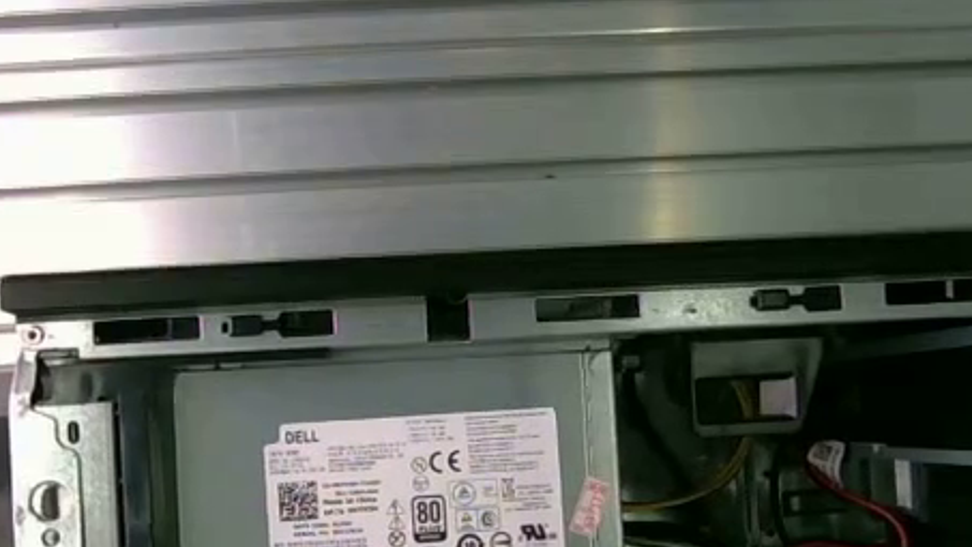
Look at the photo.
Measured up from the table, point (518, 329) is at 16.3 cm.
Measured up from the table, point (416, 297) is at 16.4 cm.
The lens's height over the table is 37.7 cm.
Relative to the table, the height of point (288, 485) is 15.3 cm.
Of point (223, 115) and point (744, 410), point (744, 410) is higher.
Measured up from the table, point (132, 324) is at 16.3 cm.
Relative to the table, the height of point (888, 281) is 16.3 cm.
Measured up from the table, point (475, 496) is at 15.3 cm.
